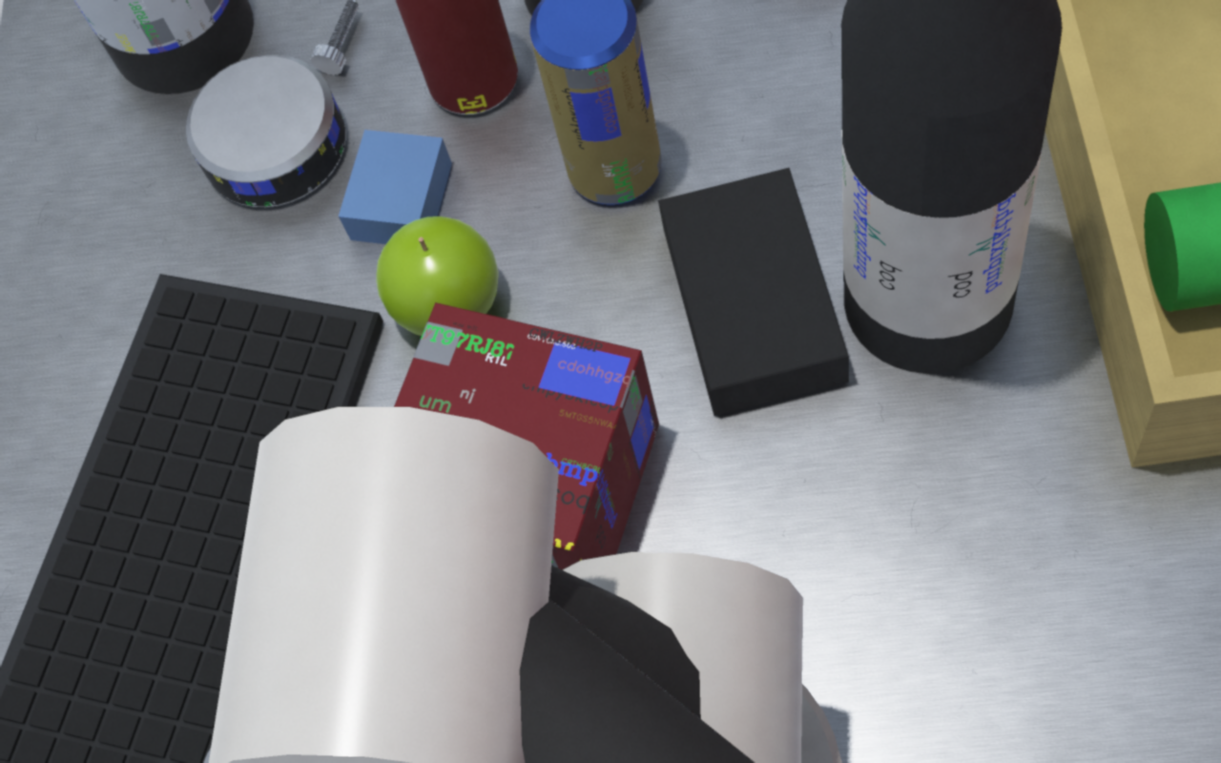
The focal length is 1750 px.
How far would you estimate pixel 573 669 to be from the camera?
22.65 inches

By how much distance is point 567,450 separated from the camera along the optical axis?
0.808 metres

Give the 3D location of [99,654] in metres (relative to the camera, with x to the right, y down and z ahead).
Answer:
(-0.253, 0.135, 0.868)

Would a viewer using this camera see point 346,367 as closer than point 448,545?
No

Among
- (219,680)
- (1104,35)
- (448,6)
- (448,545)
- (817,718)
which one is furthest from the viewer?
(1104,35)

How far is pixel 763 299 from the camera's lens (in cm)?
89.1

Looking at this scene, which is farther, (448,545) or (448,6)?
(448,6)

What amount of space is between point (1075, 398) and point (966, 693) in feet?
0.538

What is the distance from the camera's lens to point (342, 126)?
99.6cm

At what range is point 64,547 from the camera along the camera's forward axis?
89.6cm

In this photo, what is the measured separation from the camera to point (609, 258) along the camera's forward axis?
94.9 centimetres

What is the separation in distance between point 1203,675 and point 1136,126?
302 mm

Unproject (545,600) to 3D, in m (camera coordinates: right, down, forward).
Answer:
(-0.022, 0.074, 0.590)

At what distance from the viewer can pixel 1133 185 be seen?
92.6 centimetres

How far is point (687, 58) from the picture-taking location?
1.000 m

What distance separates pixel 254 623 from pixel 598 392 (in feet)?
0.953

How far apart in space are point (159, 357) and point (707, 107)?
1.086ft
